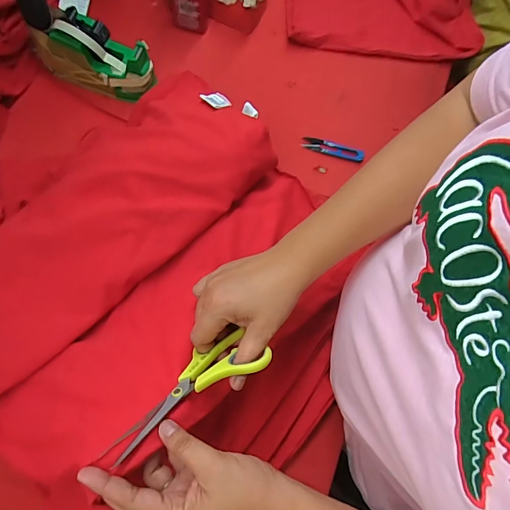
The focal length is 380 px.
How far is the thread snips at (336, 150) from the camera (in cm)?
62.7
